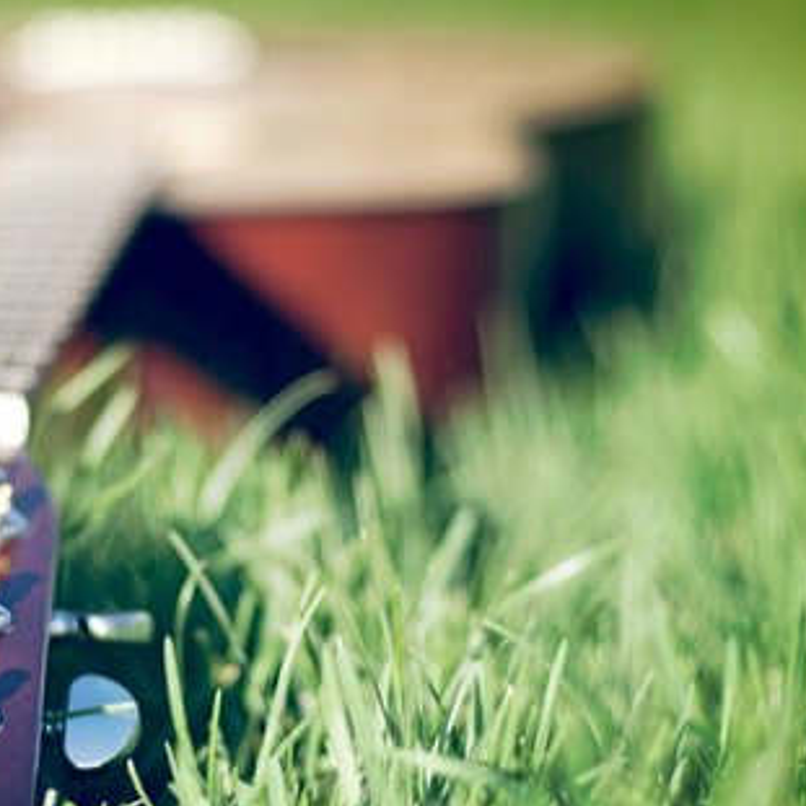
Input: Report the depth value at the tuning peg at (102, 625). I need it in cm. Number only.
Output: 47.7
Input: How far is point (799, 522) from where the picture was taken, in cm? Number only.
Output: 57.7
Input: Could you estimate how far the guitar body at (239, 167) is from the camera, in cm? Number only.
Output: 70.5
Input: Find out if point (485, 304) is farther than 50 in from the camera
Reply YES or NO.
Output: NO
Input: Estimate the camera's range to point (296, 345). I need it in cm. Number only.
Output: 69.4
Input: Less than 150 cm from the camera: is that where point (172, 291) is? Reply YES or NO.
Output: YES
